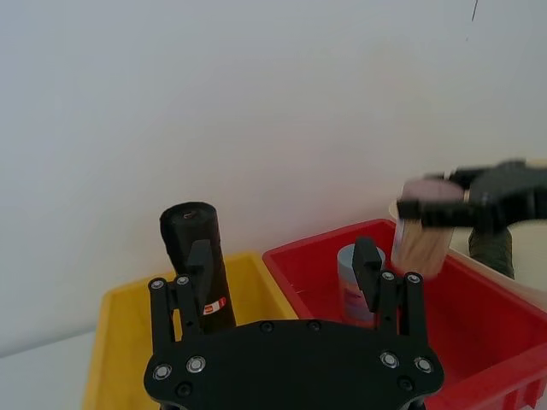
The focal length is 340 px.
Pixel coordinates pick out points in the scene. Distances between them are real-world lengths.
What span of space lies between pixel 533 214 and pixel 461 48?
0.34m

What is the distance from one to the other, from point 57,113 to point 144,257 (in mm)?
182

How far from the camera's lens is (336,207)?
1.551ft

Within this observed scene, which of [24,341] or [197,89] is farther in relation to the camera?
[24,341]

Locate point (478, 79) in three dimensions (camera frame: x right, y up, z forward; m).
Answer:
(0.300, 0.185, 0.486)

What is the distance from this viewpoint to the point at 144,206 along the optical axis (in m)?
0.37

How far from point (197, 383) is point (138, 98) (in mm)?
304

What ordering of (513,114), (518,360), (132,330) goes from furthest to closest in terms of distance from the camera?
(513,114) > (132,330) > (518,360)

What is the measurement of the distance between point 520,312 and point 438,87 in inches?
12.33

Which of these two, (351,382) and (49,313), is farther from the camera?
(49,313)

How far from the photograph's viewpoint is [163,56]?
0.33 metres

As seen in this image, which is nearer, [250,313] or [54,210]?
[54,210]

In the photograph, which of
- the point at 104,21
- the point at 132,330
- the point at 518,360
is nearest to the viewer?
the point at 518,360

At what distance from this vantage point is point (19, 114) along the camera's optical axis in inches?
11.90

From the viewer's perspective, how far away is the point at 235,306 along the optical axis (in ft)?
1.36

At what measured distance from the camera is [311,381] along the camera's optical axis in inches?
3.87

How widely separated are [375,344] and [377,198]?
0.41 m

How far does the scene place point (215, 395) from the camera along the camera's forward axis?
3.77 inches

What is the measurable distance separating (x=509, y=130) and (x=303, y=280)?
17.07 inches

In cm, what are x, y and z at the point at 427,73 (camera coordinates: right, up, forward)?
(20.9, 17.9, 44.9)

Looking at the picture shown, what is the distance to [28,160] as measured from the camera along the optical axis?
31.9 cm

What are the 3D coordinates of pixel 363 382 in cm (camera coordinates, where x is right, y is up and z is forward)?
(2.7, -5.1, 9.7)

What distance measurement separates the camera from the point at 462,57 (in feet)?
1.51
